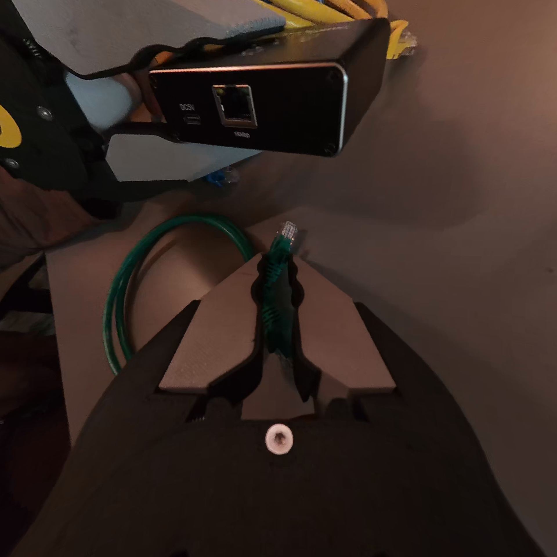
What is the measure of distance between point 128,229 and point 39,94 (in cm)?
12.8

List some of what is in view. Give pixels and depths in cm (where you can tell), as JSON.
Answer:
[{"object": "black switch", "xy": [249, 109], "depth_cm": 8.9}, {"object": "green ethernet cord", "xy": [272, 283]}]

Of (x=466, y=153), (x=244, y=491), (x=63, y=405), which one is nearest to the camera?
(x=244, y=491)

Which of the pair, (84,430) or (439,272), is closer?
(84,430)

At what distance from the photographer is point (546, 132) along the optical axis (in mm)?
120

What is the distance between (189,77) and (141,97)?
0.084 meters

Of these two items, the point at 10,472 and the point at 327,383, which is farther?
the point at 10,472

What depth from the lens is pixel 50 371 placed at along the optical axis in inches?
12.60

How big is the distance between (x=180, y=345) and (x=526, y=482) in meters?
0.156

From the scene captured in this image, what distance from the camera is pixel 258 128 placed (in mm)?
93

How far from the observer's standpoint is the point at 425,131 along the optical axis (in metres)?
0.142

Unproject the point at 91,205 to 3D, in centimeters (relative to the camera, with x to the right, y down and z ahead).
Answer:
(-17.8, -7.0, 22.2)

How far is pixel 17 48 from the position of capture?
3.91 inches

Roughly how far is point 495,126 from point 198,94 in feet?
0.512

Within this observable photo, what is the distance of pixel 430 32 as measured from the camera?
15.1 centimetres

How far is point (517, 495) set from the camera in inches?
4.00

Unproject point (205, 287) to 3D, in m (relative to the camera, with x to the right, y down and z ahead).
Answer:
(-0.056, 0.007, 0.180)

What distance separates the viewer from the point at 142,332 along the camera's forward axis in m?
0.194
